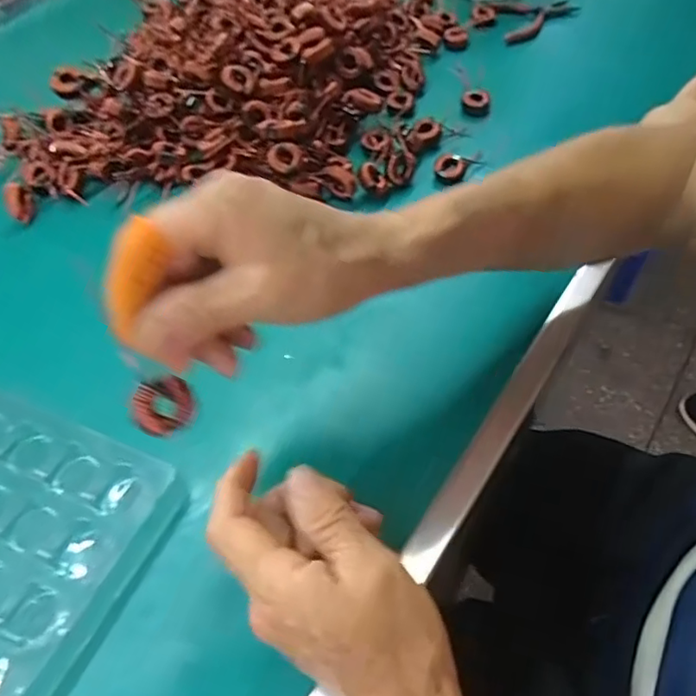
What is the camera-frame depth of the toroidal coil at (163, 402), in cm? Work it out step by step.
Edges: (130, 406), (196, 406)
Actual size across the line of sight: about 3.0 cm
Apparent size = 196 - 130 = 66 px
Focal length: about 580 px
Distance from the camera = focal length * actual size / apparent size = 580 * 3.0 / 66 = 26.4 cm
